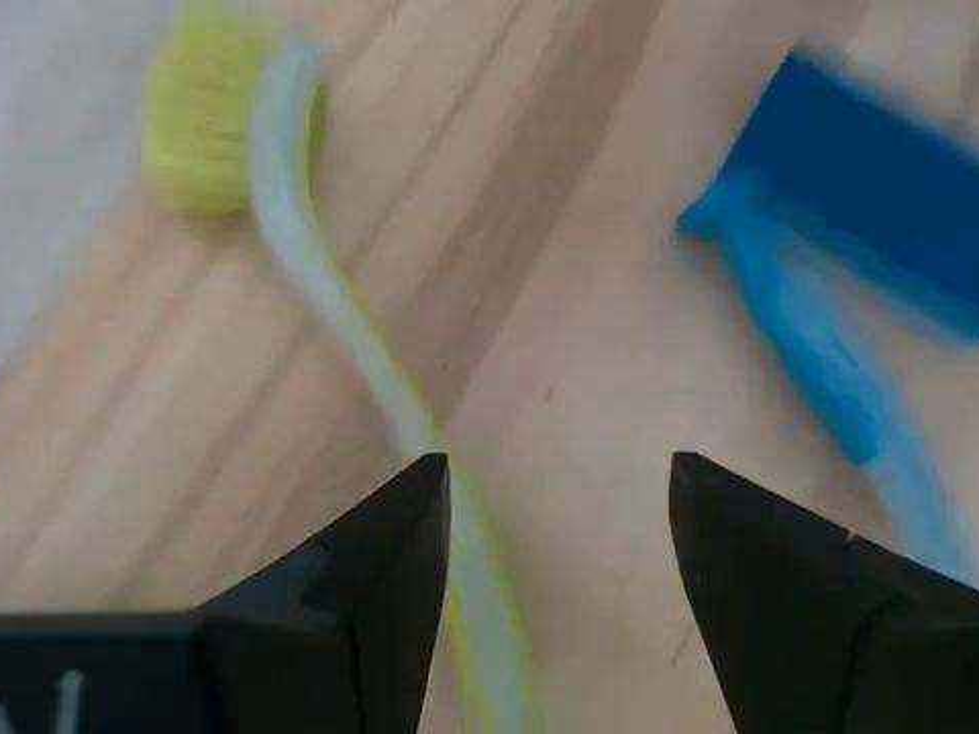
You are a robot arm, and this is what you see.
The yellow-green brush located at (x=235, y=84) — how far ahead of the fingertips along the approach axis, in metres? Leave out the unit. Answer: 0.108
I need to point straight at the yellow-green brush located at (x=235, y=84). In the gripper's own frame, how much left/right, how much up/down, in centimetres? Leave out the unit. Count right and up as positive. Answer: (-8.8, 6.9)
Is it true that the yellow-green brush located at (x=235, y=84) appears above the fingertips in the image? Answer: yes
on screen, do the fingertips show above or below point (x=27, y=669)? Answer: above
